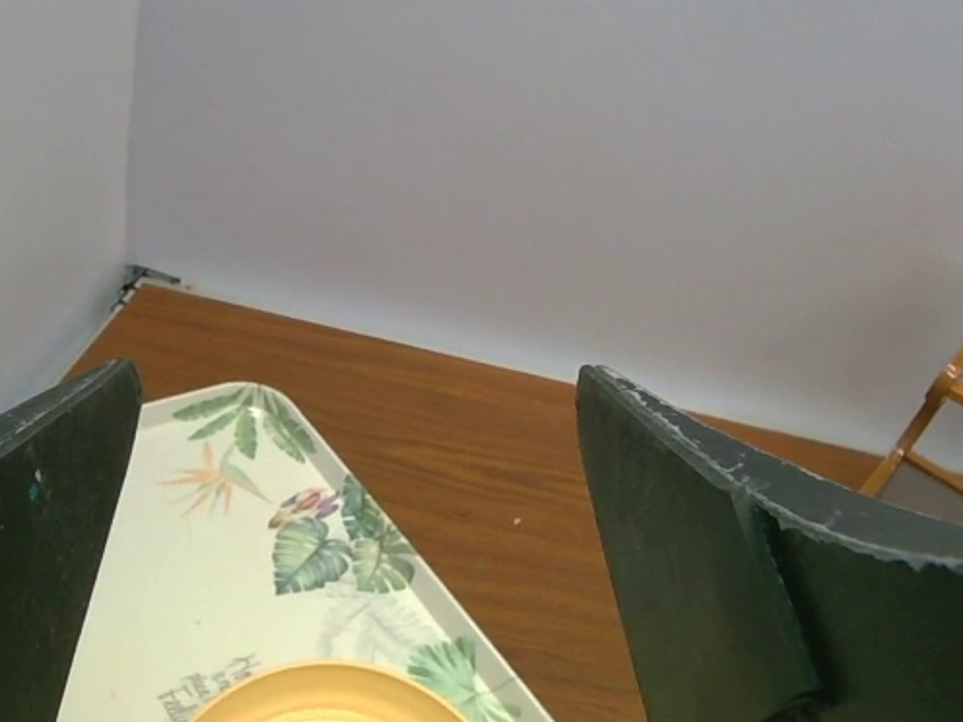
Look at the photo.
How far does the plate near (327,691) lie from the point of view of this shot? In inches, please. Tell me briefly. 16.2 in, roughly.
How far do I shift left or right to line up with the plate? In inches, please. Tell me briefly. Looks like 1.2 in left.
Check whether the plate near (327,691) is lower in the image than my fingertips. Yes.
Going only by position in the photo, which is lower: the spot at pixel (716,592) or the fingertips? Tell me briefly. In the photo, the spot at pixel (716,592) appears lower than the fingertips.
